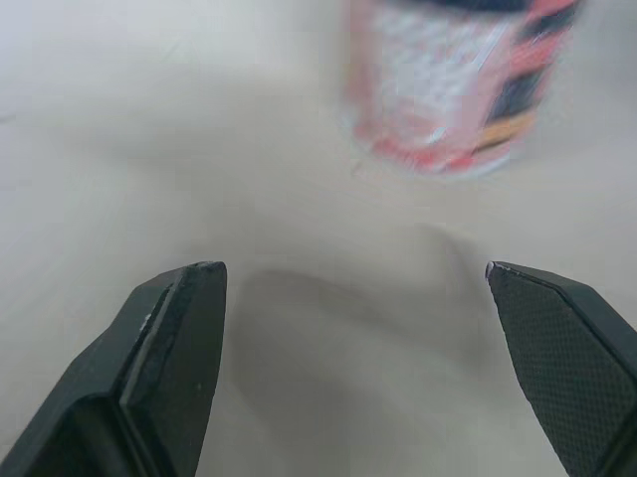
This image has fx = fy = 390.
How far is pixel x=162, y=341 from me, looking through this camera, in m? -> 0.063 metres.
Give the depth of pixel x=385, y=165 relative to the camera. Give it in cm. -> 12.5 centimetres.
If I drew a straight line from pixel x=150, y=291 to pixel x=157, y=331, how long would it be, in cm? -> 1.2 centimetres.
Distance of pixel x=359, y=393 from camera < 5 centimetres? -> Nope.
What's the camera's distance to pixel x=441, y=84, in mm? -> 102 millimetres.
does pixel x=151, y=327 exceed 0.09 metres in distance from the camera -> Nope.
